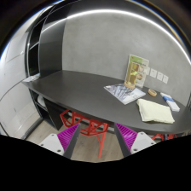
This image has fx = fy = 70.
Q1. I'm wondering how far the towel at 155,110 is from the dark grey rounded table at 72,89. (Unit: mm) Format: JSON
A1. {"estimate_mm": 585}

Q2. I'm wondering how far the surface at 54,49 is from the surface at 117,146. (Unit: mm) Format: JSON
A2. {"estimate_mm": 1788}

Q3. I'm wondering how far the surface at 131,101 is from the surface at 40,119. (Unit: mm) Format: JSON
A3. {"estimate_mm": 1679}

Q4. I'm wondering how far the surface at 85,146 is from the surface at 77,53. (Unit: mm) Format: JSON
A4. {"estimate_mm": 1412}

Q5. Taking the dark grey rounded table at 72,89 as the closer one, how much farther is the surface at 40,119? (Unit: mm) Format: JSON
A5. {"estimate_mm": 682}

Q6. Is the surface at 85,146 farther from the camera than the surface at 131,101, or is it the other way around? Format: JSON
A6. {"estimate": "surface at 85,146"}

Q7. Tell me if the towel at 155,110 is nearer to the camera than 240 millimeters. Format: JSON
A7. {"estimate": false}

Q8. i need the depth for the surface at 77,53
(Unit: mm) Format: JSON
A8. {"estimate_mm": 828}

